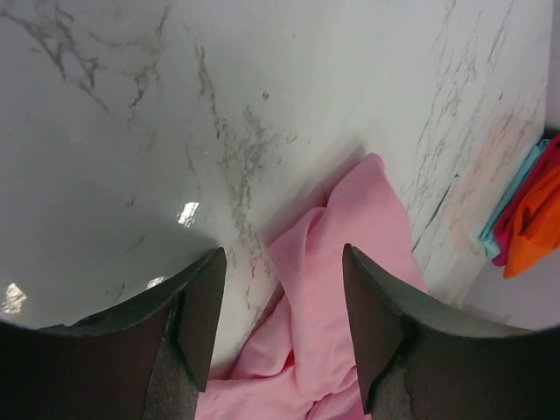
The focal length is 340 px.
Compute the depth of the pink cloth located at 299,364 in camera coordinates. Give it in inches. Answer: 8.8 inches
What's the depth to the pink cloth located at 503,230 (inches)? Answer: 21.6 inches
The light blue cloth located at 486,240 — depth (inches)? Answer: 22.3 inches
